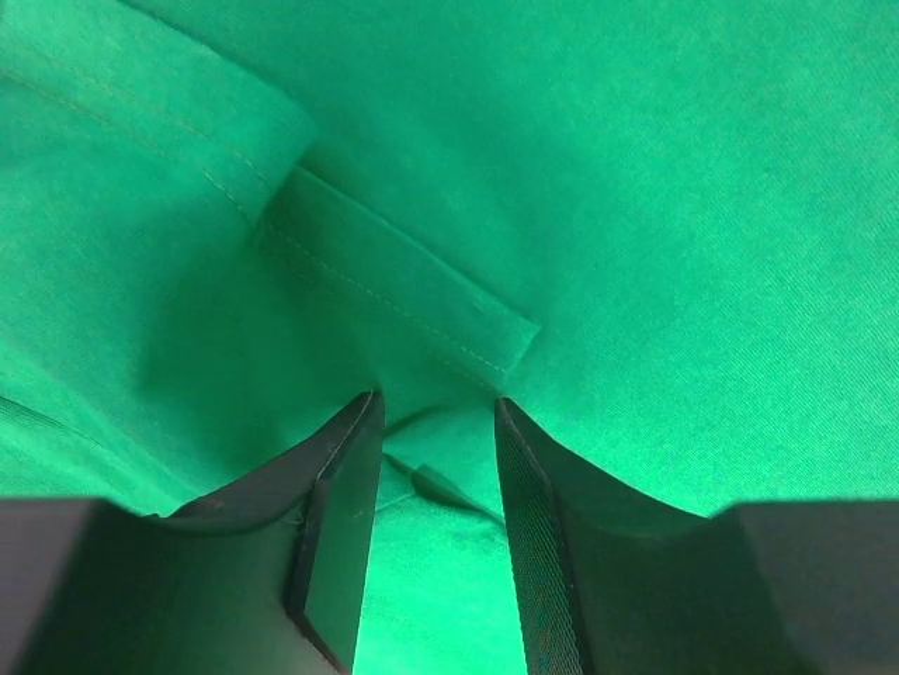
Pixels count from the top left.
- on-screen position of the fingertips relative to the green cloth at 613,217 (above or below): below
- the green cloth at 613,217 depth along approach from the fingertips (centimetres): 1.9
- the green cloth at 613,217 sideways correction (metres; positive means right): +0.040
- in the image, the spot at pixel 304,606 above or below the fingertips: below
